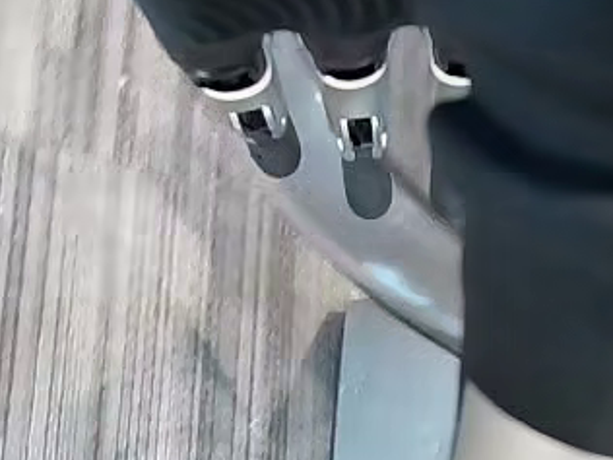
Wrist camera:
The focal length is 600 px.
the surface at [610, 30]–the surface at [18, 32] distance (m):
0.507
the surface at [268, 414] distance from lens (m):
0.539
est. distance the surface at [268, 414] to the surface at [92, 309] (m):
0.169
